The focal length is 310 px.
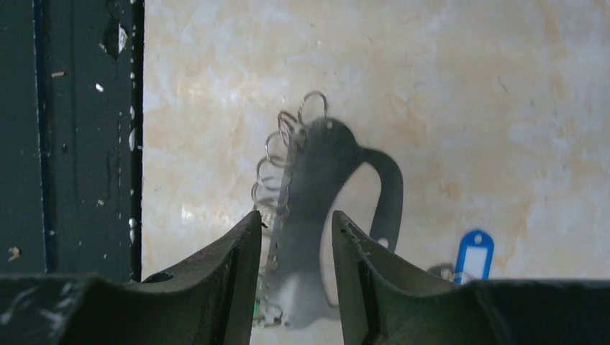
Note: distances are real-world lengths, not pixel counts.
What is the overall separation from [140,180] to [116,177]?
16 mm

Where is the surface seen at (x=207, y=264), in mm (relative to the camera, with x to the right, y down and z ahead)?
(-26, 24, 82)

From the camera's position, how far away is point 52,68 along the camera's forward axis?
7.95 inches

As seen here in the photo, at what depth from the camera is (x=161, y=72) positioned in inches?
7.96

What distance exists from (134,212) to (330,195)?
0.453ft

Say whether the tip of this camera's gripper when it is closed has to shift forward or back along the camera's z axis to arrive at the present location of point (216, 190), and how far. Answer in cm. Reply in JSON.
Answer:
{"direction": "forward", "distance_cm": 6.3}

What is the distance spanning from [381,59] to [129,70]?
163mm

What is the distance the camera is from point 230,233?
11.0 centimetres

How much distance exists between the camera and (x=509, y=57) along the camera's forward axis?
18.9 centimetres

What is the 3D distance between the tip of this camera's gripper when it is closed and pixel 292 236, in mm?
69

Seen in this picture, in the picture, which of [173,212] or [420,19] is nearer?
[420,19]

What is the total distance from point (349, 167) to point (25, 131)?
21.8cm

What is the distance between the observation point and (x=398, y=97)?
7.73 inches

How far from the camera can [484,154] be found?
0.199 m

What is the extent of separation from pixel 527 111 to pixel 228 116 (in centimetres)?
19.0

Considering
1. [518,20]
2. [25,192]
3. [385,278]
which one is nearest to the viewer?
[385,278]

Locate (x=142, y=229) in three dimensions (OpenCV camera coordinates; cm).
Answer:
(-11.6, 3.9, 22.0)

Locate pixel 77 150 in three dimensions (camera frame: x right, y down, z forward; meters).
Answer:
(-0.156, -0.017, 0.210)

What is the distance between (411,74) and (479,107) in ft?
0.156

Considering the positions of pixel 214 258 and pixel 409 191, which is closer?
pixel 214 258

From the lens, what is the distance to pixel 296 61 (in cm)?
19.7

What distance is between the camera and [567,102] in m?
0.191

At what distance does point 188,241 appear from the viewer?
21.9cm

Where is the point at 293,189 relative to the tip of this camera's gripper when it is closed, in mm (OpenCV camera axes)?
(-4, -11, 60)

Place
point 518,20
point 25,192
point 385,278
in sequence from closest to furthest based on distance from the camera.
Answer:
point 385,278 → point 518,20 → point 25,192

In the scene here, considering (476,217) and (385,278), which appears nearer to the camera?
(385,278)

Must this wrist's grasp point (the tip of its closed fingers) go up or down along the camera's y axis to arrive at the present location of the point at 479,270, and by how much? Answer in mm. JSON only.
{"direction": "down", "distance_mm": 44}
